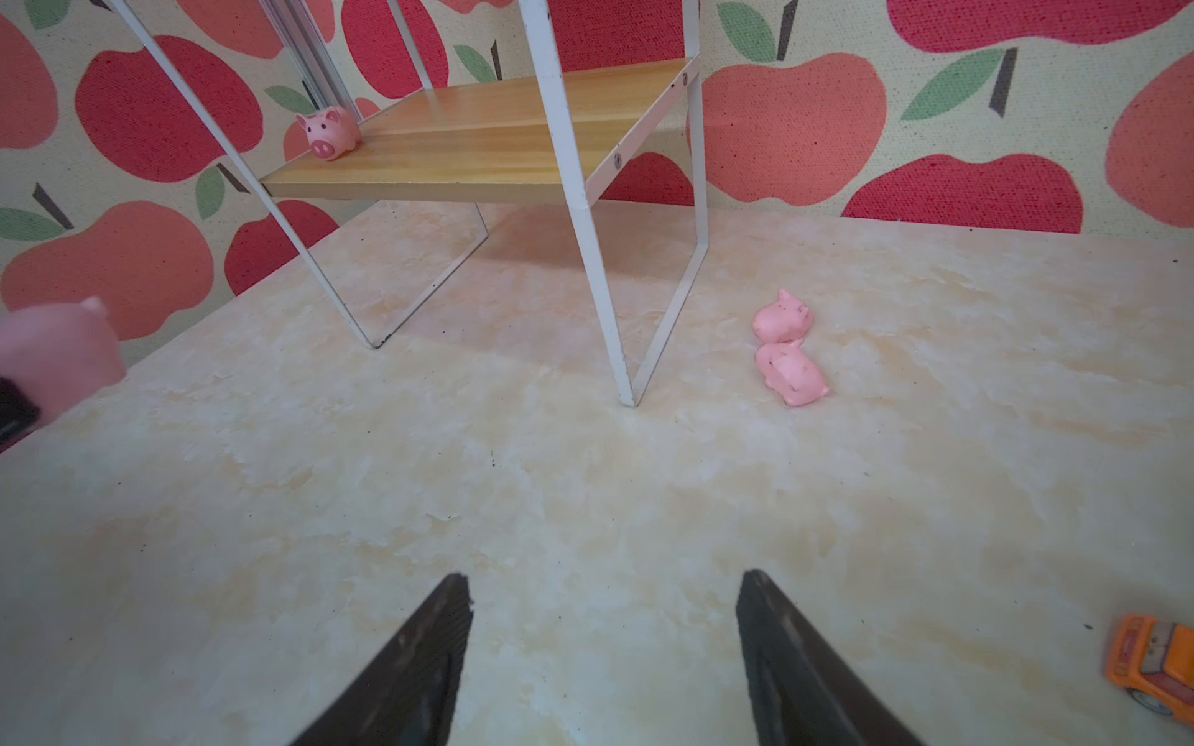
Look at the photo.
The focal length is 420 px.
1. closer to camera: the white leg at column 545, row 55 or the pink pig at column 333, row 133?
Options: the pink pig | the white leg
the white leg
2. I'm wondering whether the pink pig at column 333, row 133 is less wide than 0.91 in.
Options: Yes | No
No
